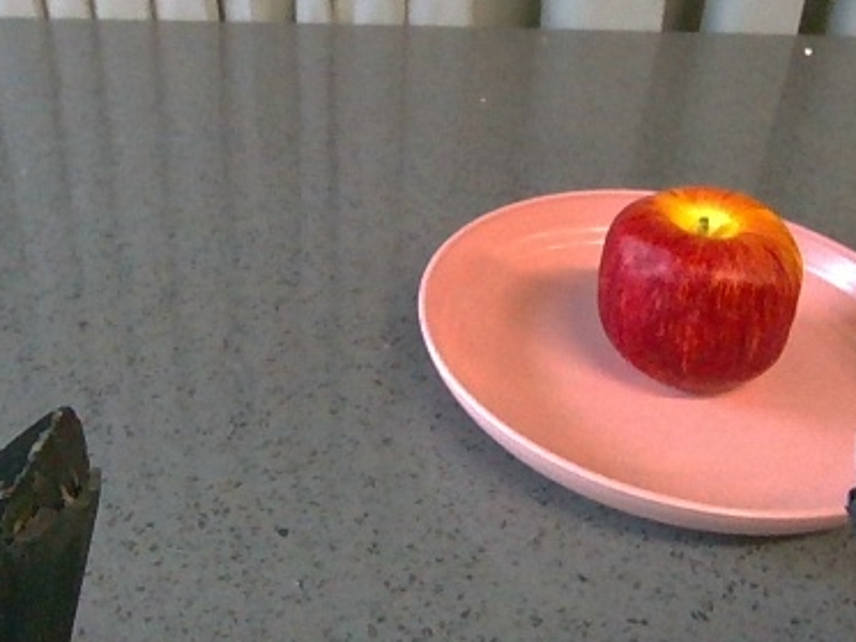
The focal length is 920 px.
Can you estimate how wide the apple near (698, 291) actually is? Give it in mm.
67 mm
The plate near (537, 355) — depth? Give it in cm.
35.8 cm
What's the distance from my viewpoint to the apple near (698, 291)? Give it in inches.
11.9 in
